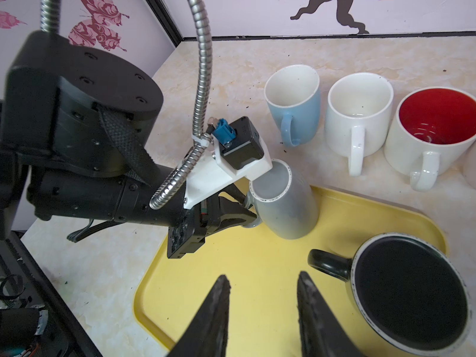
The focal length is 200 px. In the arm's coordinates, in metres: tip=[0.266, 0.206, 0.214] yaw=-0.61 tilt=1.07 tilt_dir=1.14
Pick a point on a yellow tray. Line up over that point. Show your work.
Yellow tray: at (261, 261)
Going straight down, the gripper lands at: (310, 302)
Error right in the image ≈ -0.065 m
Error up in the image ≈ 0.050 m
Image right, in the arm's axes = (cos(yaw), sin(yaw)) = (cos(-0.61), sin(-0.61)) = (0.820, -0.573)
Image up, in the arm's axes = (-sin(yaw), cos(yaw)) = (0.573, 0.820)
Move = error right × image right + error up × image up = -0.065 × (0.820, -0.573) + 0.050 × (0.573, 0.820) = (-0.025, 0.078) m
New position = tip + move = (0.266, 0.206) + (-0.025, 0.078) = (0.241, 0.284) m
Length of the move = √((-0.025)² + 0.078²) = 0.082 m
Already lined up (within 0.02 m)? 0.082 ≥ 0.02, so no
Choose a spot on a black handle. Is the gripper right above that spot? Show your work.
Black handle: at (332, 264)
Going straight down, the gripper lands at: (310, 302)
Error right in the image ≈ 0.034 m
Error up in the image ≈ 0.027 m
Image right, in the arm's axes = (cos(yaw), sin(yaw)) = (cos(-0.61), sin(-0.61)) = (0.820, -0.573)
Image up, in the arm's axes = (-sin(yaw), cos(yaw)) = (0.573, 0.820)
Move = error right × image right + error up × image up = 0.034 × (0.820, -0.573) + 0.027 × (0.573, 0.820) = (0.043, 0.003) m
New position = tip + move = (0.266, 0.206) + (0.043, 0.003) = (0.309, 0.209) m
Length of the move = √(0.043² + 0.003²) = 0.043 m
Lined up (within 0.02 m)? 0.043 ≥ 0.02, so no
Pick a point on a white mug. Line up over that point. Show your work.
White mug: at (360, 97)
Going straight down, the gripper lands at: (310, 302)
Error right in the image ≈ 0.112 m
Error up in the image ≈ 0.249 m
Image right, in the arm's axes = (cos(yaw), sin(yaw)) = (cos(-0.61), sin(-0.61)) = (0.820, -0.573)
Image up, in the arm's axes = (-sin(yaw), cos(yaw)) = (0.573, 0.820)
Move = error right × image right + error up × image up = 0.112 × (0.820, -0.573) + 0.249 × (0.573, 0.820) = (0.235, 0.140) m
New position = tip + move = (0.266, 0.206) + (0.235, 0.140) = (0.501, 0.346) m
Length of the move = √(0.235² + 0.140²) = 0.274 m
Already lined up (within 0.02 m)? 0.274 ≥ 0.02, so no
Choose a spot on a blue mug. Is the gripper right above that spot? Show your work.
Blue mug: at (292, 86)
Going straight down, the gripper lands at: (310, 302)
Error right in the image ≈ 0.014 m, ignoring height (the point only appears left of the landing spot because of the viewpoint)
Error up in the image ≈ 0.283 m
Image right, in the arm's axes = (cos(yaw), sin(yaw)) = (cos(-0.61), sin(-0.61)) = (0.820, -0.573)
Image up, in the arm's axes = (-sin(yaw), cos(yaw)) = (0.573, 0.820)
Move = error right × image right + error up × image up = 0.014 × (0.820, -0.573) + 0.283 × (0.573, 0.820) = (0.174, 0.224) m
New position = tip + move = (0.266, 0.206) + (0.174, 0.224) = (0.440, 0.430) m
Length of the move = √(0.174² + 0.224²) = 0.284 m
Lined up (within 0.02 m)? 0.284 ≥ 0.02, so no
